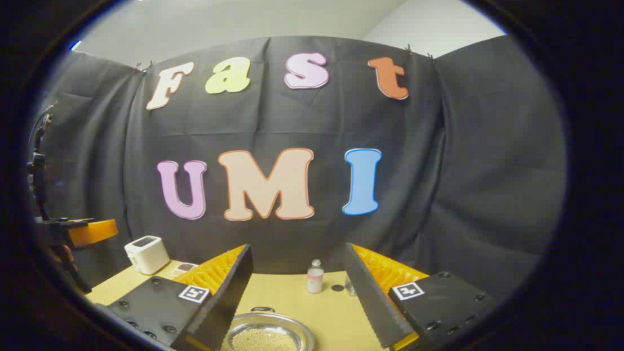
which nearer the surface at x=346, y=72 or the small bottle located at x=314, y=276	The small bottle located at x=314, y=276
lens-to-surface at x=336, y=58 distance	0.666 m
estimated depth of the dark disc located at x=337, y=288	0.628 m
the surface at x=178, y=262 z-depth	0.626 m
